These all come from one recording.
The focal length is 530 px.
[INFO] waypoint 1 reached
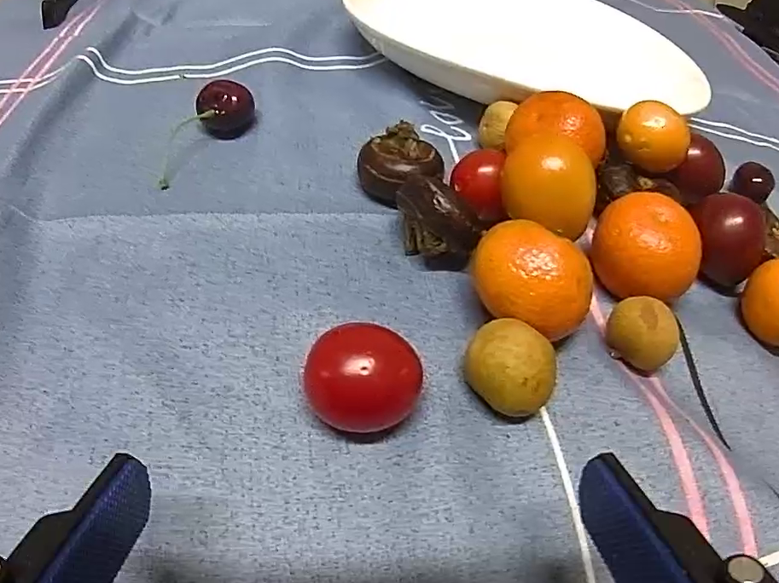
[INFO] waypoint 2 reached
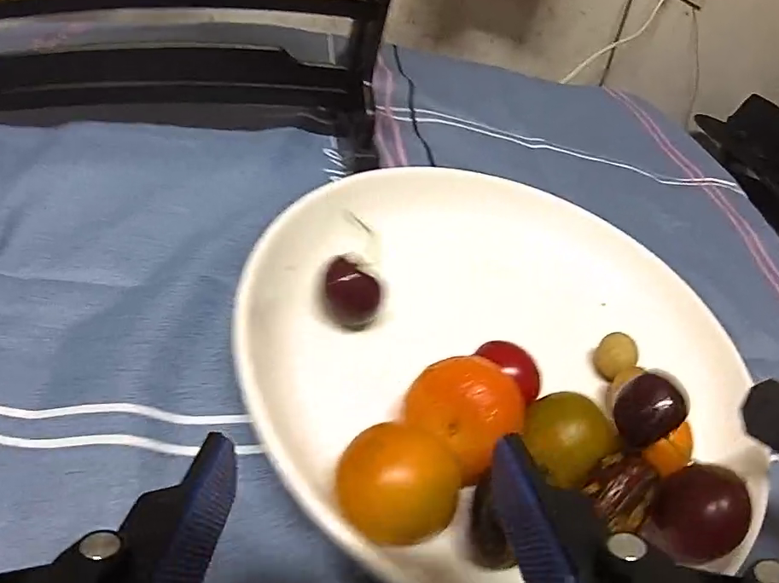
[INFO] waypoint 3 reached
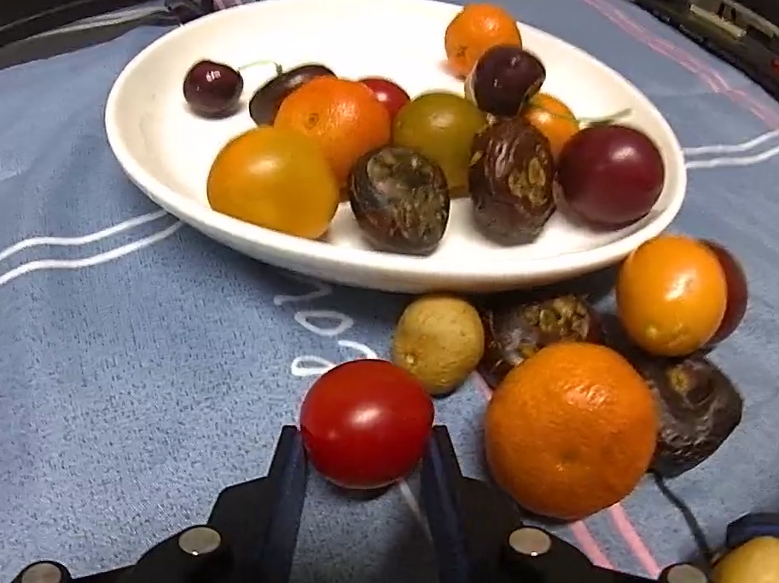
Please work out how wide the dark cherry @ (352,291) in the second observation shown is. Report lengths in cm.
3 centimetres.
